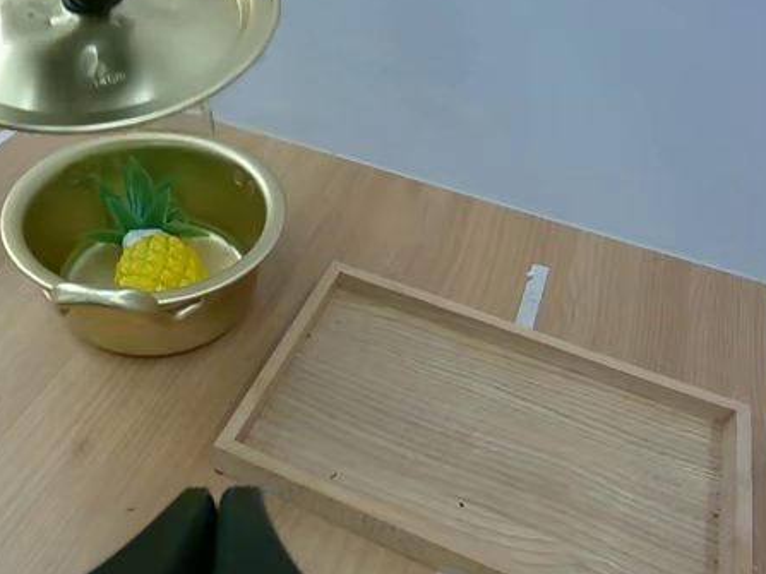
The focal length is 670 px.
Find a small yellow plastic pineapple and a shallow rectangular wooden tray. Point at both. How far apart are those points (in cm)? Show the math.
Small yellow plastic pineapple: pixel (158, 259), depth: about 38.3 cm
Shallow rectangular wooden tray: pixel (497, 417), depth: about 38.0 cm
Difference in the image plane: about 21.5 cm
Depth difference = 38.3 - 38.0 = 0.3 cm
Total distance = sqrt(difference in the image plane^2 + depth difference^2) = sqrt(21.5^2 + 0.3^2) = 21.5 cm
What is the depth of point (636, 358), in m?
0.427
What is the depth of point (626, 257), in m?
0.492
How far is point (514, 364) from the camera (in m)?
0.407
